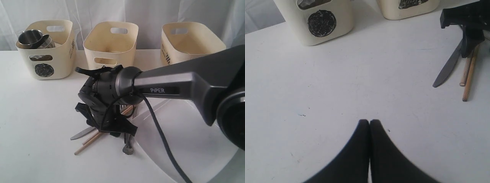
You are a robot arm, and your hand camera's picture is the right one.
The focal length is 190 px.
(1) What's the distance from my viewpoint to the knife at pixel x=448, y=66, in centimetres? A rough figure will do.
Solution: approx. 34cm
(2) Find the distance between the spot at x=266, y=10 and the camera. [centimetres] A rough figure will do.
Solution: approx. 67cm
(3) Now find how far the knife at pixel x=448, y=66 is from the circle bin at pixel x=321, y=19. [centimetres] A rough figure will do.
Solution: approx. 30cm
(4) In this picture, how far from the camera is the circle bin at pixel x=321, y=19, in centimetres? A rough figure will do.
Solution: approx. 44cm
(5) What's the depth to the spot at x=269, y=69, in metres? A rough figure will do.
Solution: approx. 0.45m
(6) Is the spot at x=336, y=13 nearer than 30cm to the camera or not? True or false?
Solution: false
